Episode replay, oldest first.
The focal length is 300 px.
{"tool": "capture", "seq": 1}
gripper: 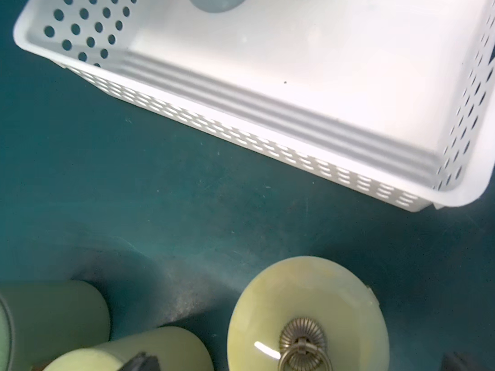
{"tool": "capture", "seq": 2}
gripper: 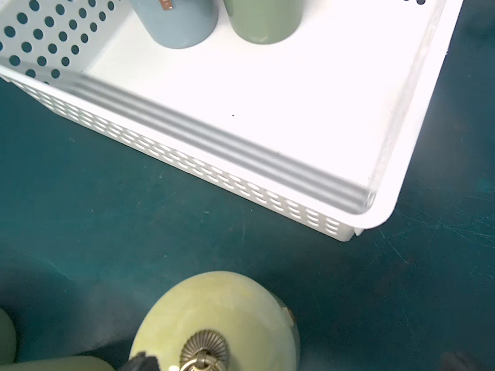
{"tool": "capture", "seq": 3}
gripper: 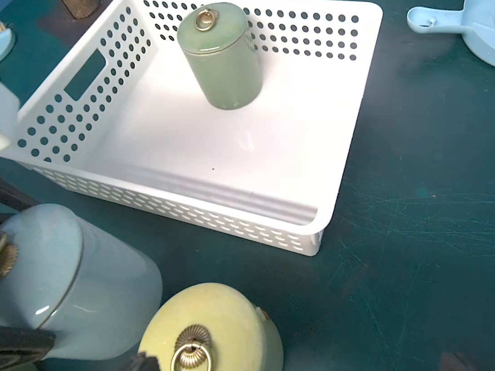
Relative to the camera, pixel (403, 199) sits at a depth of 0.30 m.
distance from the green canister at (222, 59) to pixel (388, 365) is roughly 0.33 m
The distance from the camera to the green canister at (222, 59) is 0.35 m.
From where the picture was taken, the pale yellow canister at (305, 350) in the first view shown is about 0.13 m away.
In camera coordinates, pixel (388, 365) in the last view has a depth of 0.23 m.
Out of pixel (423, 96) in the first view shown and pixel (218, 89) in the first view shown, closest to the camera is pixel (423, 96) in the first view shown.
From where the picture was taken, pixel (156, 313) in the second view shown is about 0.16 m away.
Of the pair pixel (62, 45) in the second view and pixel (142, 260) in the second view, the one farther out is pixel (62, 45) in the second view.
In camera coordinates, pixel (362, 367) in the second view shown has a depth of 0.20 m.
